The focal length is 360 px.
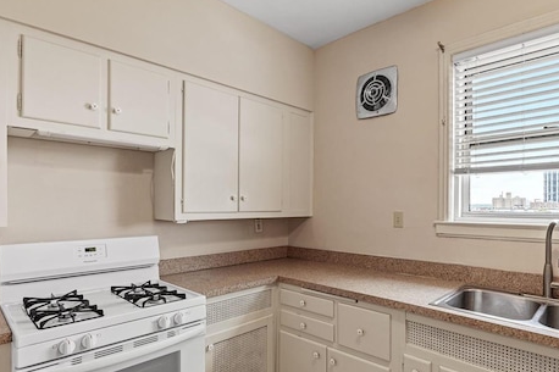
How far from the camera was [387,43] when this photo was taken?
259 cm

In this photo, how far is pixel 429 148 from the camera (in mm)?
2295

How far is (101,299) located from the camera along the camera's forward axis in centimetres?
182

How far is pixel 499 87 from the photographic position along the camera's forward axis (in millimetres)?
2060

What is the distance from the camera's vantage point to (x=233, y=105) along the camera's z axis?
253 cm

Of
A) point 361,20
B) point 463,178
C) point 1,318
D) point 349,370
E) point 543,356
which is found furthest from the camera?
point 361,20

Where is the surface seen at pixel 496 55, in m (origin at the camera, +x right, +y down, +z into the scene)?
(1.29, -0.77, 2.09)

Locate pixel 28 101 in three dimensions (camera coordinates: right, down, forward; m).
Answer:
(-1.13, -0.37, 1.76)

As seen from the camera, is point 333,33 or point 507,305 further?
point 333,33

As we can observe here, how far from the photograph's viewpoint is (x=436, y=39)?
2.31 metres

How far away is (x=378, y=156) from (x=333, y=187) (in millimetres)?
480

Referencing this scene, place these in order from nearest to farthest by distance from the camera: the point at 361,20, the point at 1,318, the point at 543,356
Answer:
1. the point at 543,356
2. the point at 1,318
3. the point at 361,20

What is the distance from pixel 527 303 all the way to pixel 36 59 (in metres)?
2.67

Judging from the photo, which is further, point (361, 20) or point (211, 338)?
point (361, 20)

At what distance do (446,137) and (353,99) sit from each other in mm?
833

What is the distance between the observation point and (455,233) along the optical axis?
6.95 feet

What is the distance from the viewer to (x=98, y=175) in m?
2.19

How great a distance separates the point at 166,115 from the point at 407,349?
72.8 inches

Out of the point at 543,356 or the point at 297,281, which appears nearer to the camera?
the point at 543,356

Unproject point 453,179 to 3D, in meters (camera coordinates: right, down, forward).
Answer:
(1.12, -0.04, 2.21)

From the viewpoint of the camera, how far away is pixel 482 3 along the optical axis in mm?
2115

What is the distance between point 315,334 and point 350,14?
2176 millimetres

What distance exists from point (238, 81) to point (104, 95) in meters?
0.90
